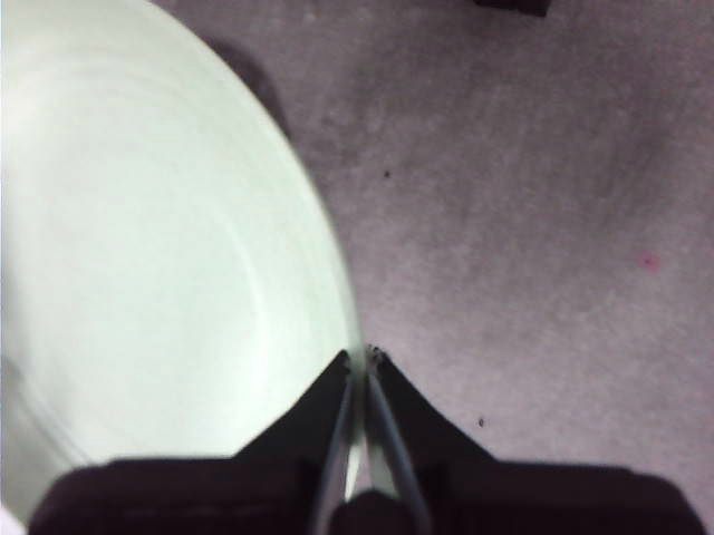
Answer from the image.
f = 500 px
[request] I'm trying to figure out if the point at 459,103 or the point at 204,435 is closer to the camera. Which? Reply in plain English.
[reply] The point at 204,435.
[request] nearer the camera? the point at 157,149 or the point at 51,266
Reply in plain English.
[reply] It looks like the point at 157,149 is nearer.
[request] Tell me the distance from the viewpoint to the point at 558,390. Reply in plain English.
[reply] About 0.296 m.
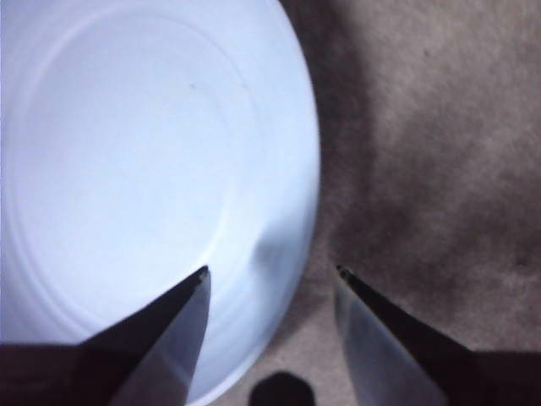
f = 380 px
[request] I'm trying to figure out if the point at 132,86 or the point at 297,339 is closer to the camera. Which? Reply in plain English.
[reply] The point at 297,339.
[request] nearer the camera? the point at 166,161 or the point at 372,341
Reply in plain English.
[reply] It looks like the point at 372,341 is nearer.
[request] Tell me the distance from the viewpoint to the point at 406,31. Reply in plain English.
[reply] About 0.126 m.
